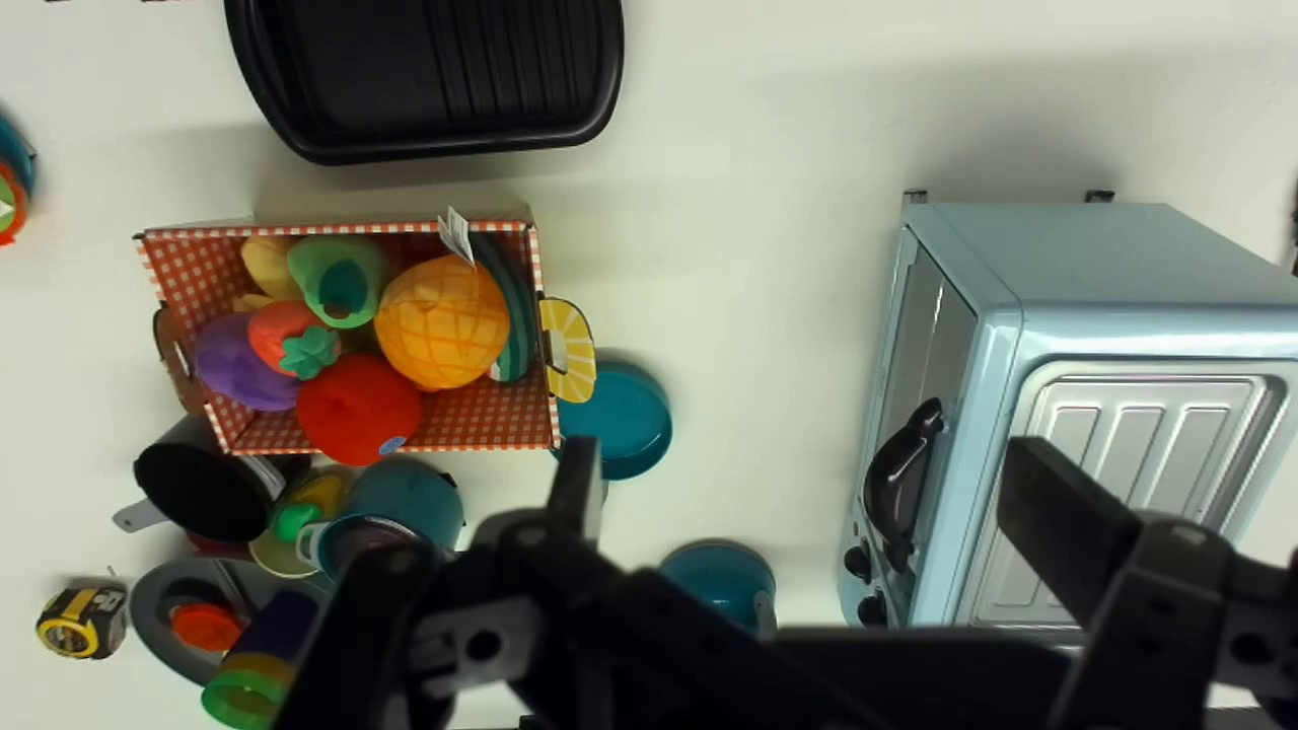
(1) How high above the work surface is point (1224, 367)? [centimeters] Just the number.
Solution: 20.8
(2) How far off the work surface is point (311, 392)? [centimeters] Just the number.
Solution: 12.9
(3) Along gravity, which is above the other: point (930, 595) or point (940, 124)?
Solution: point (930, 595)
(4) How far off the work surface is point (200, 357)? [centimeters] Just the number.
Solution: 11.6
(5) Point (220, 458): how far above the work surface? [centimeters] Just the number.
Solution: 9.6
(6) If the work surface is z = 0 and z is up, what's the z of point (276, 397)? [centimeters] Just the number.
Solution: 12.1
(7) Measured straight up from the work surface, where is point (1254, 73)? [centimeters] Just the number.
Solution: 0.0
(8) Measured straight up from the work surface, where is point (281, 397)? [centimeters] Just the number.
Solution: 12.0
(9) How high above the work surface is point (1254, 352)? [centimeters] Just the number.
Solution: 21.0
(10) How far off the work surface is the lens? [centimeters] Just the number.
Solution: 55.5
